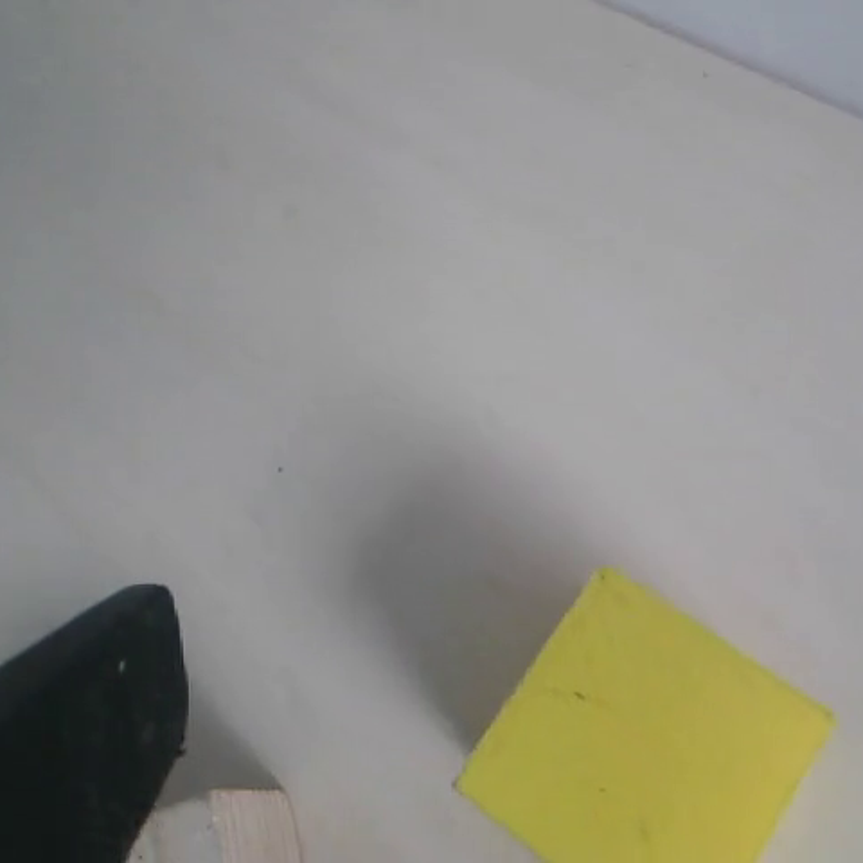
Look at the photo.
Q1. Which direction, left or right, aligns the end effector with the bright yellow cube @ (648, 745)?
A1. right

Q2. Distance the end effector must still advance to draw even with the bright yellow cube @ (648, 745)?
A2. 5.3 centimetres

